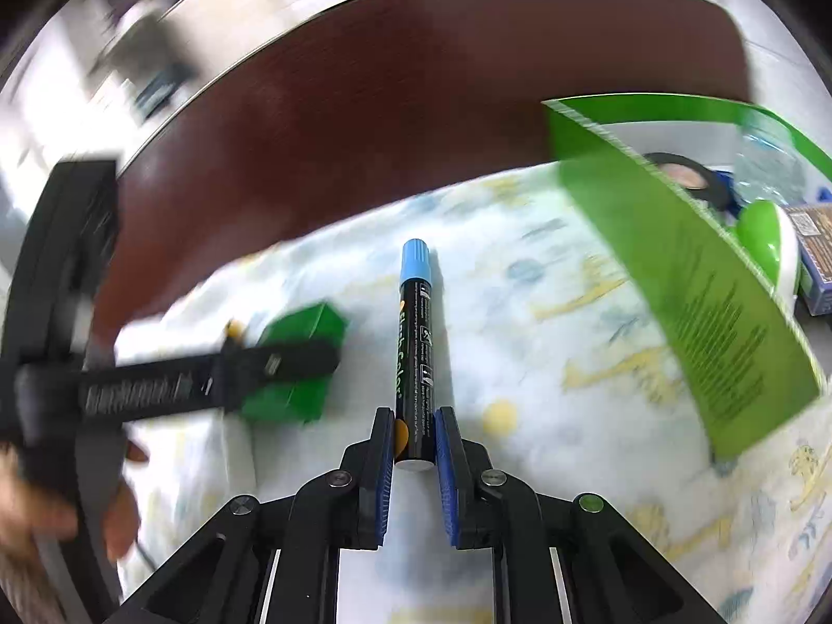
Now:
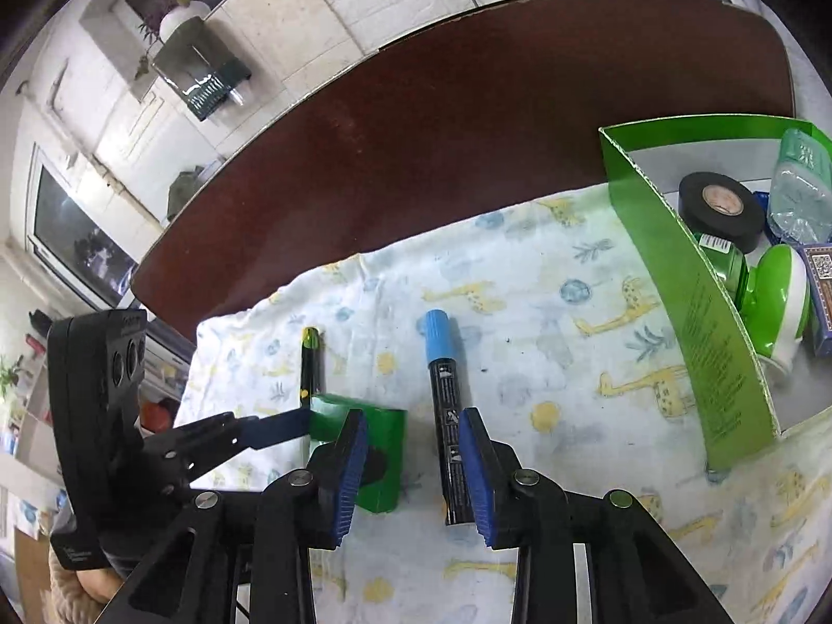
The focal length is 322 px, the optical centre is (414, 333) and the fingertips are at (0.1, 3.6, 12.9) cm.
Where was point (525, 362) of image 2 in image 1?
[471, 355]
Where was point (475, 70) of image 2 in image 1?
[411, 40]
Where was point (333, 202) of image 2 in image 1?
[259, 190]
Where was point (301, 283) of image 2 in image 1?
[217, 280]
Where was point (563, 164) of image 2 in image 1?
[501, 144]
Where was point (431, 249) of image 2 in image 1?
[358, 237]
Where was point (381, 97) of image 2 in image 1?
[310, 70]
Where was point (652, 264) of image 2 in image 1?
[616, 238]
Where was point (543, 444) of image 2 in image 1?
[505, 447]
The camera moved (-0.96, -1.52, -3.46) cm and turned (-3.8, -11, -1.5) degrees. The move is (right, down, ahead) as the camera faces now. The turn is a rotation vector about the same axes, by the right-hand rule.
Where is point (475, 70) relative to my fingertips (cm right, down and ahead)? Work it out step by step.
Match in image 1: (411, 40)
Lens distortion: too large to triangulate
Depth by eye ≈ 14.7 cm
Right of the camera ≈ 3.8 cm
Down from the camera ≈ -16.4 cm
From the fingertips = (right, down, depth) - fingertips = (3.8, -16.4, 14.7) - (0.1, 3.6, 12.9) = (3.7, -20.0, 1.8) cm
Between the fingers? no
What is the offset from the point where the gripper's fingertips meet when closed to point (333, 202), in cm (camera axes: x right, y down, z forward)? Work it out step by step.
Match in image 1: (259, 190)
Lens distortion: too large to triangulate
Depth by eye ≈ 24.0 cm
Right of the camera ≈ -6.6 cm
Down from the camera ≈ -10.7 cm
From the fingertips = (right, down, depth) - fingertips = (-6.6, -10.7, 24.0) - (0.1, 3.6, 12.9) = (-6.7, -14.3, 11.1) cm
Between the fingers? no
